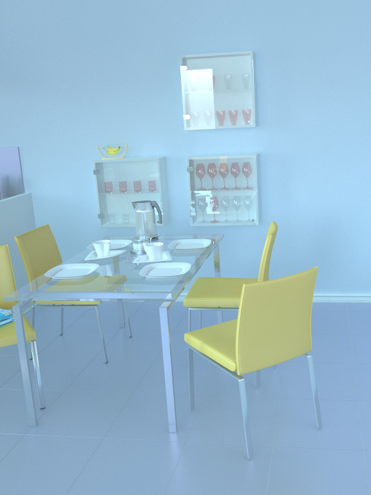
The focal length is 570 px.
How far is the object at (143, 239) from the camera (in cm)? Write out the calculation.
Edge pixels: (131, 242), (158, 239)
Real span ~ 14.1 cm
Span in pixels = sqrt((158 - 131)**2 + (242 - 239)**2) = 27 px
Distance = focal length * real span / span in pixels = 570 * 14.1 / 27 = 297.7 cm
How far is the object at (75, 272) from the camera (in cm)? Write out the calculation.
Edge pixels: (45, 272), (96, 268)
Real span ~ 24.1 cm
Span in pixels = sqrt((96 - 45)**2 + (272 - 268)**2) = 51 px
Distance = focal length * real span / span in pixels = 570 * 24.1 / 51 = 269.4 cm
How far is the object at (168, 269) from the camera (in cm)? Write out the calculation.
Edge pixels: (139, 271), (189, 268)
Real span ~ 23.0 cm
Span in pixels = sqrt((189 - 139)**2 + (271 - 268)**2) = 50 px
Distance = focal length * real span / span in pixels = 570 * 23.0 / 50 = 262.2 cm
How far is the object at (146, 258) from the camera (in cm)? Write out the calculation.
Edge pixels: (133, 260), (171, 256)
Real span ~ 19.2 cm
Span in pixels = sqrt((171 - 133)**2 + (260 - 256)**2) = 38 px
Distance = focal length * real span / span in pixels = 570 * 19.2 / 38 = 288.0 cm
